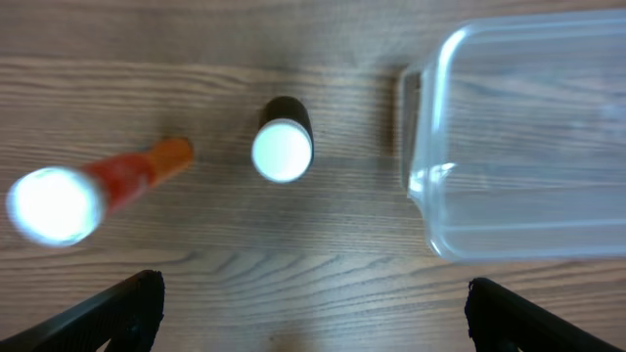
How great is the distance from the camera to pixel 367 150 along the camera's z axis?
265 mm

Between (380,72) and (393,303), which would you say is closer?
(380,72)

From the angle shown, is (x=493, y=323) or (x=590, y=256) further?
(x=590, y=256)

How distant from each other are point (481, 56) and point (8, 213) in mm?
418

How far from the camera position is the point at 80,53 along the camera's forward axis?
9.55 inches

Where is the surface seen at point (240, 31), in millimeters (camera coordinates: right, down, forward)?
(-57, -111, 241)

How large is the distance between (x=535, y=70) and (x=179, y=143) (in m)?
0.29

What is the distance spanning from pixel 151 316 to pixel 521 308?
3.79 inches

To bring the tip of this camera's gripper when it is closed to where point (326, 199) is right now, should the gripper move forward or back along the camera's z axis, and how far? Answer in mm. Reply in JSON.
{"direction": "forward", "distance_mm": 180}

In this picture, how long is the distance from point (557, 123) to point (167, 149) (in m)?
0.31

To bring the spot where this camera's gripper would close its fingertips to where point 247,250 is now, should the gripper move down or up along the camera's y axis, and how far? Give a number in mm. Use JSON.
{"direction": "down", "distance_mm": 32}

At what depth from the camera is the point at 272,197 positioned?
27.4 centimetres

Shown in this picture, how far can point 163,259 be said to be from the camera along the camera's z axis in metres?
0.29

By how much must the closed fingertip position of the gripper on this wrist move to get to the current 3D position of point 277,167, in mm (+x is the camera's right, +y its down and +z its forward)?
(-17, -38, 59)

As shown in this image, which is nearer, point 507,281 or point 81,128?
point 81,128

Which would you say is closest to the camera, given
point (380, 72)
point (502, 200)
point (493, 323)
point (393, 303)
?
point (493, 323)

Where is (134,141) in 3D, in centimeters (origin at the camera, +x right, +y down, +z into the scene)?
(-14.8, -3.0, 25.9)

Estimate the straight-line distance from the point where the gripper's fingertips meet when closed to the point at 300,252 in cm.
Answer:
19.5

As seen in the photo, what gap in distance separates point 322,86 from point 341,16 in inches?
2.12

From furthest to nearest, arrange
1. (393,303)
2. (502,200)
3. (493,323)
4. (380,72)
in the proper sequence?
(393,303) > (502,200) > (380,72) > (493,323)

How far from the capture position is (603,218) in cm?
28.5

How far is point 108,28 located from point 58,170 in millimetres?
164

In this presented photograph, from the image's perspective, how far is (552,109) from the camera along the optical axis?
260mm

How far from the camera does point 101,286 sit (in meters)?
0.29

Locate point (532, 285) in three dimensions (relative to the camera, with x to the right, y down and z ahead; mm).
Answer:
(208, 103, 301)

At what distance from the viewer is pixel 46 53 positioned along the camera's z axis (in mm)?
242

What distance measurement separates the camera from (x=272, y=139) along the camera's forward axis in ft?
0.50
